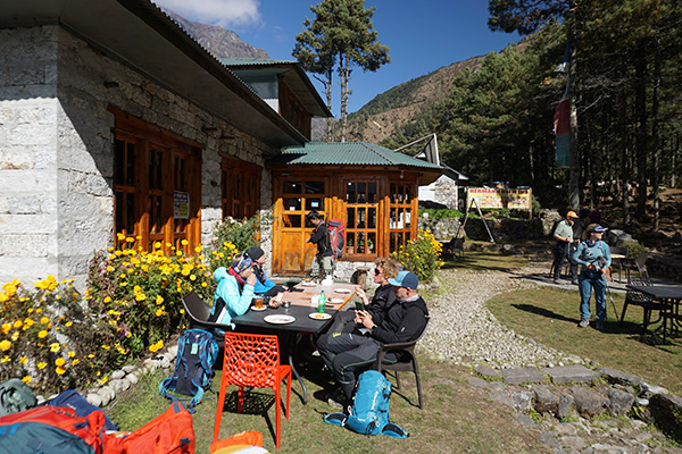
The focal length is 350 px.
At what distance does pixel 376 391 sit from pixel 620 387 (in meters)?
3.28

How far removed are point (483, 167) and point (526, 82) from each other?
52.3 ft

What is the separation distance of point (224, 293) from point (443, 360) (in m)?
3.21

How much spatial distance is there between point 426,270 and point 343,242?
2.49m

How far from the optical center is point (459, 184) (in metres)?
37.3

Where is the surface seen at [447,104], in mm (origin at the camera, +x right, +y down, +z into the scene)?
(13037, -14989, 43406)

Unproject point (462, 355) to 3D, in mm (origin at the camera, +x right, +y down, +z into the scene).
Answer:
(1792, 1910, 5238)

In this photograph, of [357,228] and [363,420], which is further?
[357,228]

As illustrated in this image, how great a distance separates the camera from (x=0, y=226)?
142 inches

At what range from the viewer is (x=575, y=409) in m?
4.06

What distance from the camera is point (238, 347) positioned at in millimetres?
3148

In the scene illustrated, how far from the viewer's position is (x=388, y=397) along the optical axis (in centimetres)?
333

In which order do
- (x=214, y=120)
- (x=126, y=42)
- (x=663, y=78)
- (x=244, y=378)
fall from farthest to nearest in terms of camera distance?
(x=663, y=78) → (x=214, y=120) → (x=126, y=42) → (x=244, y=378)

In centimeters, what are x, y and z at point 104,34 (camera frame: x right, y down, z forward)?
(-254, -206, 379)

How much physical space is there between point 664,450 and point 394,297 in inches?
117

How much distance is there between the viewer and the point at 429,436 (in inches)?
128

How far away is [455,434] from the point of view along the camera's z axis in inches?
130

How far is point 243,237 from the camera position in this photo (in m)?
7.58

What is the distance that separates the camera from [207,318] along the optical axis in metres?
4.50

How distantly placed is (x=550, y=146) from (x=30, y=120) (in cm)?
4162

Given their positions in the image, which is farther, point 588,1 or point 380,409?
point 588,1

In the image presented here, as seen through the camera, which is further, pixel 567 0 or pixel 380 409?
pixel 567 0

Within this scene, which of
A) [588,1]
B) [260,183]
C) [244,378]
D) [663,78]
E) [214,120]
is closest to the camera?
[244,378]
